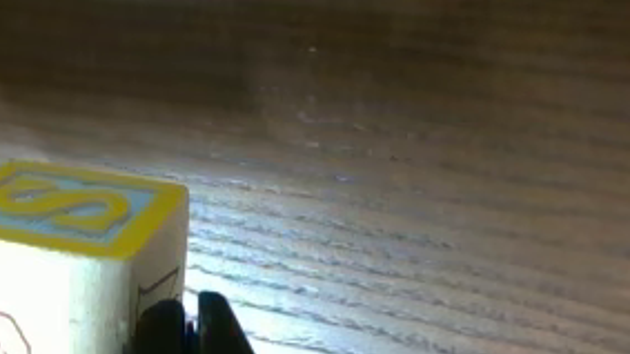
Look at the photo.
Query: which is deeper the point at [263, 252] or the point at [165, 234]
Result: Between the point at [263, 252] and the point at [165, 234], the greater distance from the camera belongs to the point at [263, 252].
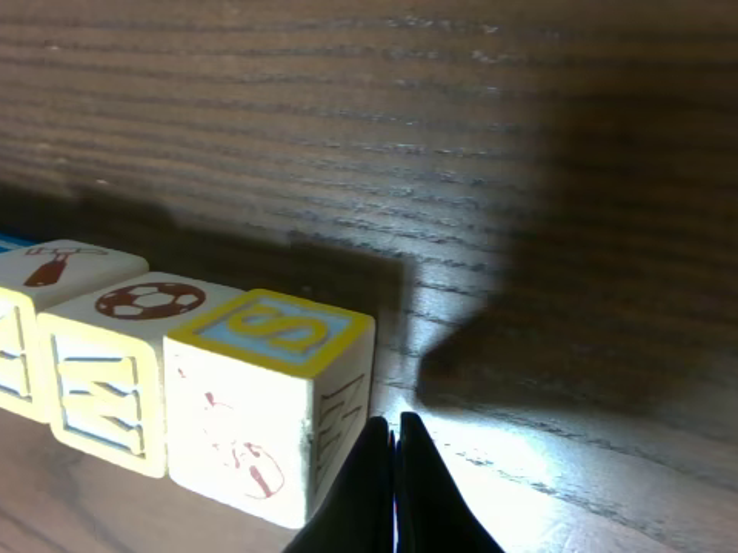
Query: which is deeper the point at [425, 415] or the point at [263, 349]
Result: Between the point at [425, 415] and the point at [263, 349], the greater distance from the camera belongs to the point at [425, 415].
